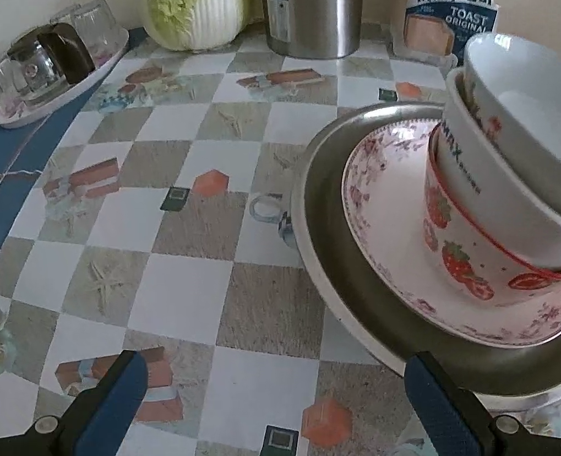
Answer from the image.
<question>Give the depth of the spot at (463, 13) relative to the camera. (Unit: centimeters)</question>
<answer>Estimated at 29.6 cm.</answer>
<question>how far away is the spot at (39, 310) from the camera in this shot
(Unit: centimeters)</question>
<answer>Around 21.9 cm.</answer>
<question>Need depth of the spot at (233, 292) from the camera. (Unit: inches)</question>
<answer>Somewhere near 8.8 in.</answer>
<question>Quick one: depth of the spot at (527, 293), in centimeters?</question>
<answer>Its depth is about 12.8 cm.</answer>
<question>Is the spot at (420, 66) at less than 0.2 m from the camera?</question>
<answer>nope</answer>
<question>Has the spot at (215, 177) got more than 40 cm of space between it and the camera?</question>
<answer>nope</answer>
